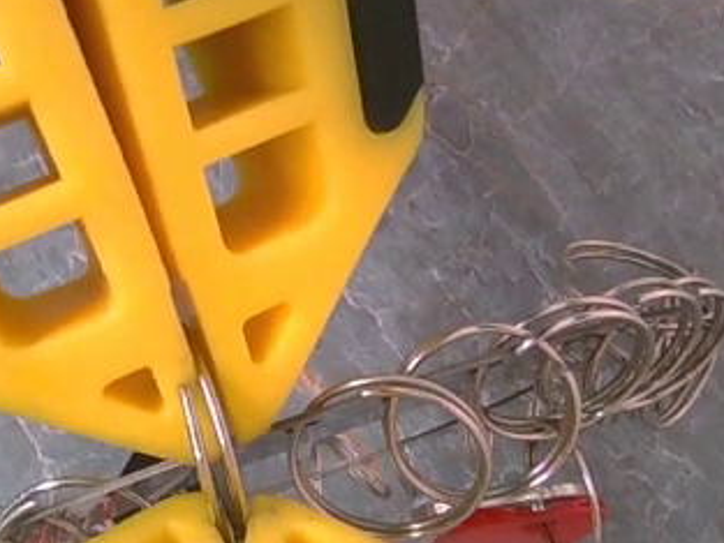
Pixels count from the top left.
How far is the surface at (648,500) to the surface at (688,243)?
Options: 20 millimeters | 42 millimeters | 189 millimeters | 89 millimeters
89 millimeters
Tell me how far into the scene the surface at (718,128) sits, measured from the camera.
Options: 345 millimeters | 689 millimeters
345 millimeters
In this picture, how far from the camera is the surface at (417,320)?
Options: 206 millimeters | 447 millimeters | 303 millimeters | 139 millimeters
303 millimeters
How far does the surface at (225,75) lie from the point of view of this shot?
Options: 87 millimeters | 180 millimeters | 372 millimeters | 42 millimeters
87 millimeters
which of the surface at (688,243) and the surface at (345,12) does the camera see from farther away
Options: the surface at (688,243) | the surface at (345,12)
the surface at (688,243)
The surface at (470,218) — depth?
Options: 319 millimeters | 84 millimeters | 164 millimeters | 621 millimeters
319 millimeters
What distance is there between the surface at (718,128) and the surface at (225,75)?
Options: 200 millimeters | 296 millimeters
296 millimeters
